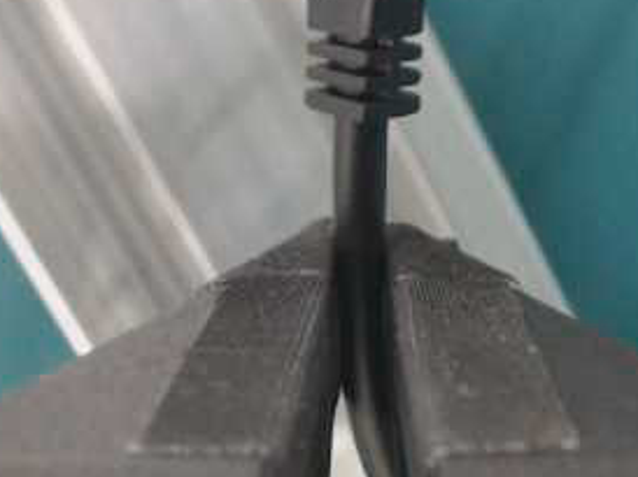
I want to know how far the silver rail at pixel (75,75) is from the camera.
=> 18.9cm
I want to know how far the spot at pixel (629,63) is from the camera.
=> 23.2cm
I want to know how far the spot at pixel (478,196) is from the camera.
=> 20.5cm
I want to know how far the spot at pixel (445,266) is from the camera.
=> 13.5cm
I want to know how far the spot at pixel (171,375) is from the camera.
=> 10.6cm
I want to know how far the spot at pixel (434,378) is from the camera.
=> 10.8cm
